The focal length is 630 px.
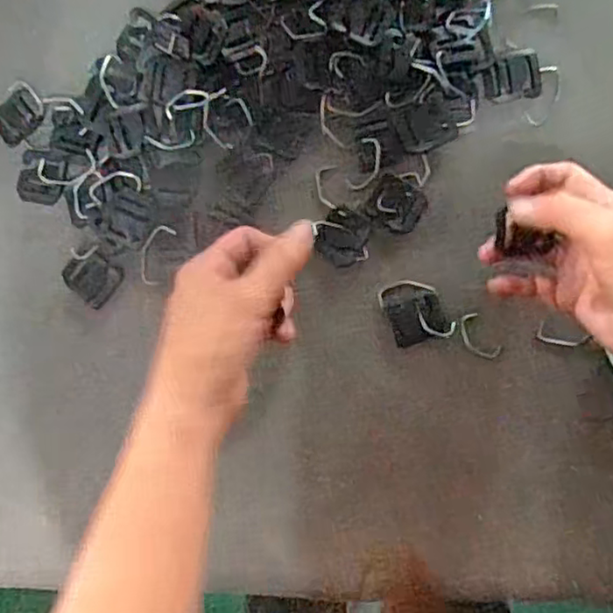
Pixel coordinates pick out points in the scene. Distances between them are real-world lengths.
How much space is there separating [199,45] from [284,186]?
0.105m

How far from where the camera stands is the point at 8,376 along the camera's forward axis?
0.439 m

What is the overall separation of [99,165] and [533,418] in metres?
0.328

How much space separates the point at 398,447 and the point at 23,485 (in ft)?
0.856

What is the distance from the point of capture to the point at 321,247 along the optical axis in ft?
1.339

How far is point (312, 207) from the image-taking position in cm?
40.9

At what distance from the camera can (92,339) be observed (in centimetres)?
42.7

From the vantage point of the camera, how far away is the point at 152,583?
0.880ft

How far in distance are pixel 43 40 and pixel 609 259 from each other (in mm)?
376

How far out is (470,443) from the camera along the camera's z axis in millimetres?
414

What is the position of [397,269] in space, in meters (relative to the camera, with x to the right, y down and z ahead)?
(0.058, -0.024, 0.408)

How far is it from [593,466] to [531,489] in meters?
0.041

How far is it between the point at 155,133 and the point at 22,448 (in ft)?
0.773

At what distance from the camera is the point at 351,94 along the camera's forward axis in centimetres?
40.5

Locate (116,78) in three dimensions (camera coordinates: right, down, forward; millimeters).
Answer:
(-124, -149, 414)

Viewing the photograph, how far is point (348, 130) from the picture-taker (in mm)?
409

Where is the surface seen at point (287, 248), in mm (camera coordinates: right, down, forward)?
(-10, -31, 334)

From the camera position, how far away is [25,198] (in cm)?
42.7

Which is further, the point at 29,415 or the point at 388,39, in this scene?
the point at 29,415
